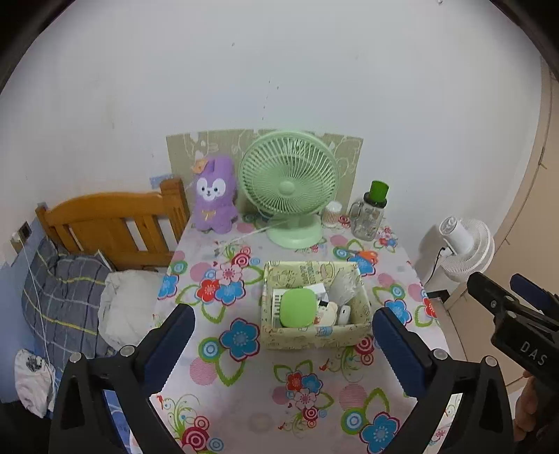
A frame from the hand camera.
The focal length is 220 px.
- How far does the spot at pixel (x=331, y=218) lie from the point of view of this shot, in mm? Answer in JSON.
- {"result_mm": 675}
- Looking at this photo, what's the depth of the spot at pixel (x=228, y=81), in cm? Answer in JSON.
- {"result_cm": 43.7}
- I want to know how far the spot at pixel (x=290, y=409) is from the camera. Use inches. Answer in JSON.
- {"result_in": 12.0}
